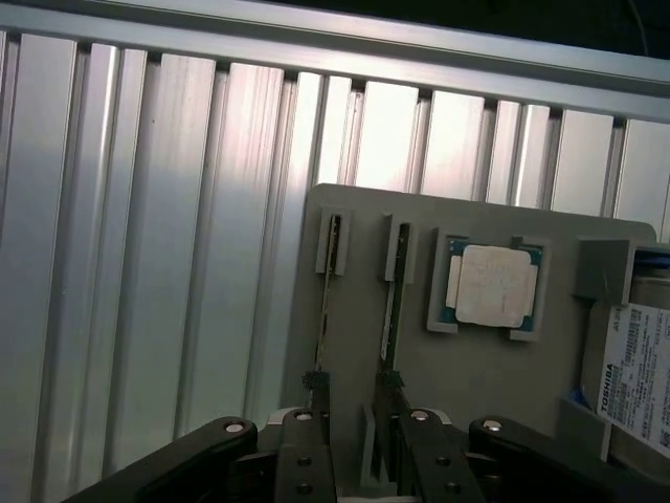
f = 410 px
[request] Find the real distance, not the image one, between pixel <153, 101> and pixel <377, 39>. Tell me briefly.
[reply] The distance is about 13.5 cm.
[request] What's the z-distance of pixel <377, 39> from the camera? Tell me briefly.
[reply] Roughly 23.7 cm from the viewpoint.
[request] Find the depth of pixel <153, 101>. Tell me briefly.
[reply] Pixel <153, 101> sits about 23.8 cm away.
